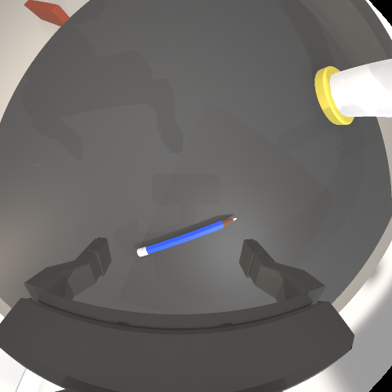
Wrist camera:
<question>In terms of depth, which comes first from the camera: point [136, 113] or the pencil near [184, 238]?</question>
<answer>point [136, 113]</answer>
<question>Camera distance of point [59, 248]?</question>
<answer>17.7 centimeters</answer>
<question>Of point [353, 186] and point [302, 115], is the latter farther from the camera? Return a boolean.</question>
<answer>false</answer>
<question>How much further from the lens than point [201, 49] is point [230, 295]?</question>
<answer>9.9 centimeters</answer>
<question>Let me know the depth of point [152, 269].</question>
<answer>20.3 centimeters</answer>
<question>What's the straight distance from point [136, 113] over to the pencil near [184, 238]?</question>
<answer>14.2 centimeters</answer>
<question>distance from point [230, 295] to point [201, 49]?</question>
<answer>33.5 centimeters</answer>
